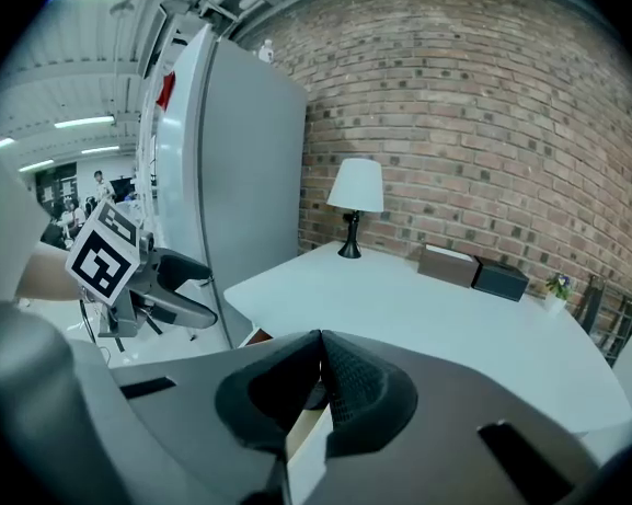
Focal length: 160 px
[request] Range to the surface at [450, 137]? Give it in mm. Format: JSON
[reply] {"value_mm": 440}
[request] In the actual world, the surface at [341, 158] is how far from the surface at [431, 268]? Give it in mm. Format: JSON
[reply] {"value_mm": 609}
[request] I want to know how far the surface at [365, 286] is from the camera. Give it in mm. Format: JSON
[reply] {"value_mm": 455}
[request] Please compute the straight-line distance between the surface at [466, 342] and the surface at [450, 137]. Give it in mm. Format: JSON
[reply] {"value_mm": 679}
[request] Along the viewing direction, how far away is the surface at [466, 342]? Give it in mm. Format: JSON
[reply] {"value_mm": 247}
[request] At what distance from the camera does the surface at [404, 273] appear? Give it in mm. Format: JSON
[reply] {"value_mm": 541}
